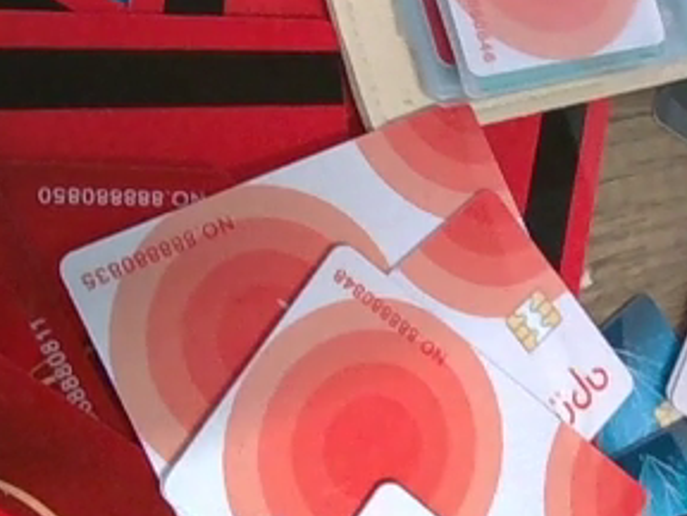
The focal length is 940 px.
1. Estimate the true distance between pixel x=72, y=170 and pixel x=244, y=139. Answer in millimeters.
Looks like 31 millimeters.
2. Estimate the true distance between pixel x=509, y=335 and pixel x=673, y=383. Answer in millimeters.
Looks like 47 millimeters.
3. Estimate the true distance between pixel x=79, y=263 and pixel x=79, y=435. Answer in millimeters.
Looks like 28 millimeters.
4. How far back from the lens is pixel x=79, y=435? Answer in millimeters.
Roughly 160 millimeters.
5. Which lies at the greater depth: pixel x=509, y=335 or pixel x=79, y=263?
The farther one is pixel x=509, y=335.
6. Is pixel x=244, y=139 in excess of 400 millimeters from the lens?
No.
